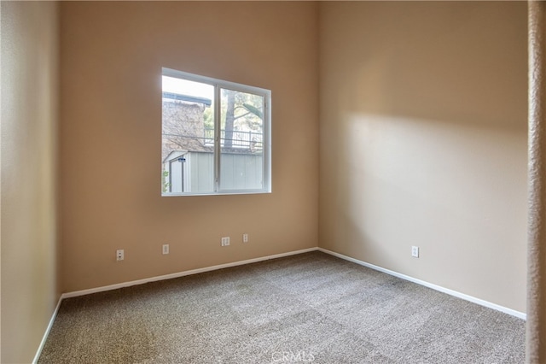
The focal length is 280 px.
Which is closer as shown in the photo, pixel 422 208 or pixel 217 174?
pixel 422 208

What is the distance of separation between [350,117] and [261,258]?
2.19 metres

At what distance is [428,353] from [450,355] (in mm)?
128

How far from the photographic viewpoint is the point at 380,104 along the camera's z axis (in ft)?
10.9

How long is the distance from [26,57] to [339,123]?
324 cm

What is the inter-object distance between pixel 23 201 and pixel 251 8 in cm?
328

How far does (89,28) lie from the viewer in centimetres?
268

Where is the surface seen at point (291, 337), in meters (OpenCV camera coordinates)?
(0.13, 1.09, 2.00)

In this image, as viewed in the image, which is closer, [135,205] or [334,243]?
[135,205]

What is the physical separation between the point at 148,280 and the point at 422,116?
3.33m

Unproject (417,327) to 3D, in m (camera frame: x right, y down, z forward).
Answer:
(1.08, 1.09, 2.13)

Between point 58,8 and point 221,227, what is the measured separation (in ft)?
8.53

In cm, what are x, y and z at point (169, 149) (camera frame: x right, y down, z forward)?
(-117, -37, 320)

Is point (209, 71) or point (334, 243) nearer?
point (209, 71)

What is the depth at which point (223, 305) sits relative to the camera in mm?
2488

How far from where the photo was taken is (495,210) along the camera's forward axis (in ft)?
7.96

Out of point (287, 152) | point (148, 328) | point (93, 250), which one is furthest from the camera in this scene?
point (287, 152)

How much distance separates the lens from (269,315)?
7.59 ft

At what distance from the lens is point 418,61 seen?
115 inches

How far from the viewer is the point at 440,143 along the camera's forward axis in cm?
278

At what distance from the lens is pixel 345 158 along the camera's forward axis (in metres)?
3.81

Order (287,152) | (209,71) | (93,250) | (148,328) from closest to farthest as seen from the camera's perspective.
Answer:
(148,328)
(93,250)
(209,71)
(287,152)

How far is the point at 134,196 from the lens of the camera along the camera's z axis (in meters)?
2.93
